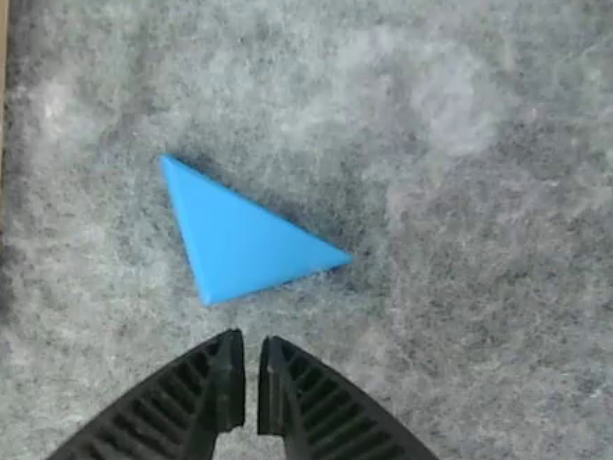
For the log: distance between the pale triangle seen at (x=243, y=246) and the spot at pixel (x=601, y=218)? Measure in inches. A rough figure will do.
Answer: 3 inches
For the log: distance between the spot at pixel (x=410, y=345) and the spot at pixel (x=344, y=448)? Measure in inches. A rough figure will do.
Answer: 2 inches
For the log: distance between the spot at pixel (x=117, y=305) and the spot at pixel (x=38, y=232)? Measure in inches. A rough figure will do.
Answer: 1 inch
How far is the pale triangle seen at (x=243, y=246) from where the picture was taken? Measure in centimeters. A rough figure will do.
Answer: 14 centimeters
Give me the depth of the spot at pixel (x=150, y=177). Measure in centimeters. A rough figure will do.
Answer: 14 centimeters
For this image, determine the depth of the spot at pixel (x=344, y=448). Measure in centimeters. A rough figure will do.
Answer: 10 centimeters
